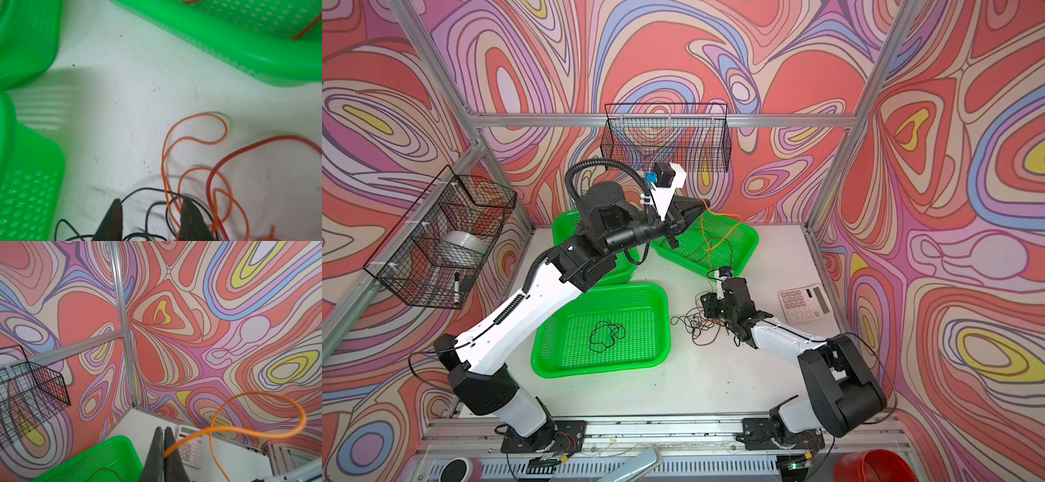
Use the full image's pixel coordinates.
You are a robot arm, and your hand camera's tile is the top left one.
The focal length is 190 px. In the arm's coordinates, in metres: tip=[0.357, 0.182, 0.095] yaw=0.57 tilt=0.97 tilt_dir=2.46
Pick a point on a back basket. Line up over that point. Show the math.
Back basket: at (210, 30)
Spot straight below the gripper: (186, 202)
Error right in the image ≈ 0.044 m
Error up in the image ≈ 0.082 m
Image right, in the arm's axes = (cos(yaw), sin(yaw)) = (cos(0.57), sin(0.57)) = (0.842, 0.540)
Image up, in the arm's axes = (-sin(yaw), cos(yaw)) = (-0.540, 0.842)
Move = error right × image right + error up × image up = 0.044 × (0.842, 0.540) + 0.082 × (-0.540, 0.842) = (-0.007, 0.093) m
New position = tip + move = (0.357, 0.182) + (-0.007, 0.093) = (0.350, 0.275) m
Length of the move = √((-0.007)² + 0.093²) = 0.093 m
Lined up before moving (within 0.02 m)? 0.093 ≥ 0.02, so no
